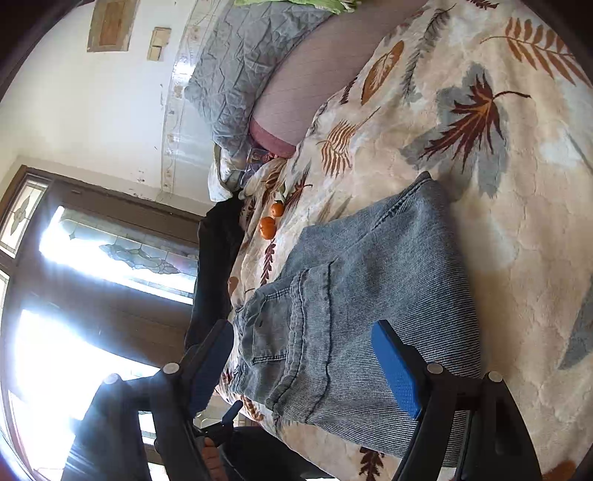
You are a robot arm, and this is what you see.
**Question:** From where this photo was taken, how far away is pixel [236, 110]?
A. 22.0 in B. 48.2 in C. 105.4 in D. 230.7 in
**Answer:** A.

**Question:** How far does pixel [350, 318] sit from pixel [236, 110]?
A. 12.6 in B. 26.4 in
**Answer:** B.

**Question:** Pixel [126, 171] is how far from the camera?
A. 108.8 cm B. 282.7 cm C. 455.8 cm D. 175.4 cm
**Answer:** A.

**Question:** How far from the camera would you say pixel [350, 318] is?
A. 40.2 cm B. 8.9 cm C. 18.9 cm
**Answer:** C.

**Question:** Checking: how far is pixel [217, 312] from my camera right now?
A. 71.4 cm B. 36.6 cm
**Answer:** A.

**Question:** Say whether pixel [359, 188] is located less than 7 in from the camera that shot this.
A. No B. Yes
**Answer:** A.

